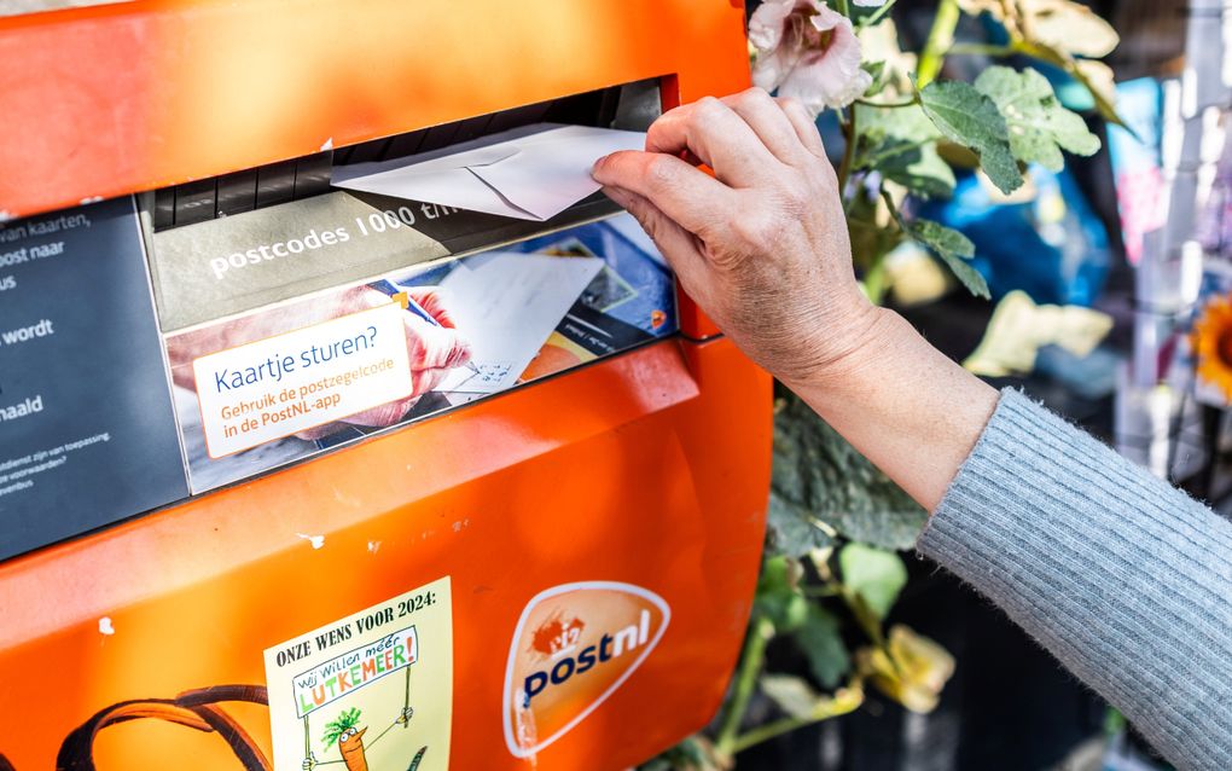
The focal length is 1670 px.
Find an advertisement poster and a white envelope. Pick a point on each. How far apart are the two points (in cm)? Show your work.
Advertisement poster: pixel (411, 345), depth ≈ 86.1 cm
White envelope: pixel (500, 170), depth ≈ 87.5 cm
Difference in the image plane ≈ 10.2 cm
Depth difference = 87.5 − 86.1 = 1.4 cm
Total distance = √(difference in the image plane² + depth difference²) = √(10.2² + 1.4²) = 10.3 cm
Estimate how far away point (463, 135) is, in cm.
91.9
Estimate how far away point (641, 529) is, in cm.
96.2
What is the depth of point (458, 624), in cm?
90.3
